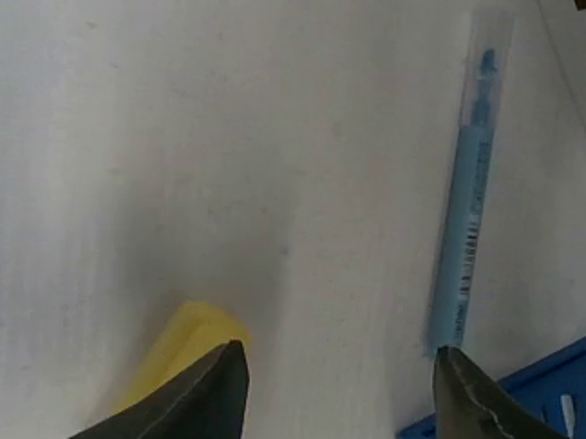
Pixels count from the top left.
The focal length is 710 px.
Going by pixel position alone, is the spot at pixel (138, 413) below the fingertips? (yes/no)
Yes
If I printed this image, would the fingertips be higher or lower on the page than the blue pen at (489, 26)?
Lower
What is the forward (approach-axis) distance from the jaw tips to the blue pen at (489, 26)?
13.8 cm
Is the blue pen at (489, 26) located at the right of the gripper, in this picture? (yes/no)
Yes
